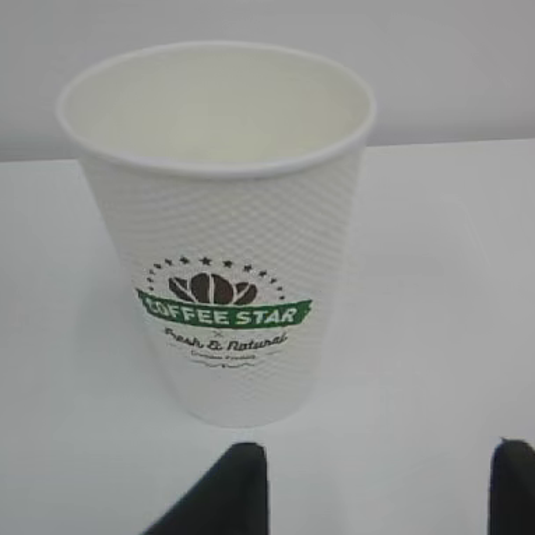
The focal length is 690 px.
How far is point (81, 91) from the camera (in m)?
0.200
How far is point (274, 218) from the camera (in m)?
0.187
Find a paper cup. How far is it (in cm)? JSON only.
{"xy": [224, 231], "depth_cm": 18.6}
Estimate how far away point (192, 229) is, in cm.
18.5
